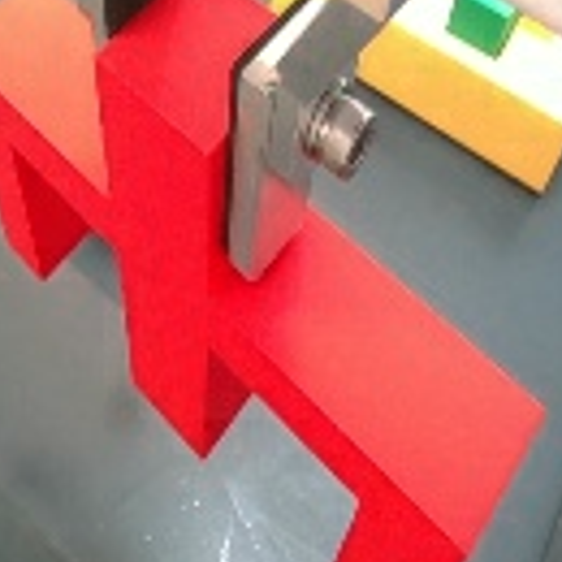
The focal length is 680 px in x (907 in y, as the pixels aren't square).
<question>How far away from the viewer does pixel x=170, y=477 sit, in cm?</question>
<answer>approx. 39.4 centimeters</answer>
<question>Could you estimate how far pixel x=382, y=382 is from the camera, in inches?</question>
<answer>approx. 5.4 inches</answer>
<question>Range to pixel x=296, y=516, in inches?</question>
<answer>approx. 15.5 inches</answer>
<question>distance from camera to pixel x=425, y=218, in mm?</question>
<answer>approx. 501 millimeters</answer>
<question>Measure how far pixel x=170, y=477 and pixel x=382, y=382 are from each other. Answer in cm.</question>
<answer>approx. 27.9 centimeters</answer>
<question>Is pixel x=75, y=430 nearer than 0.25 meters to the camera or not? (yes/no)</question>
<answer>no</answer>
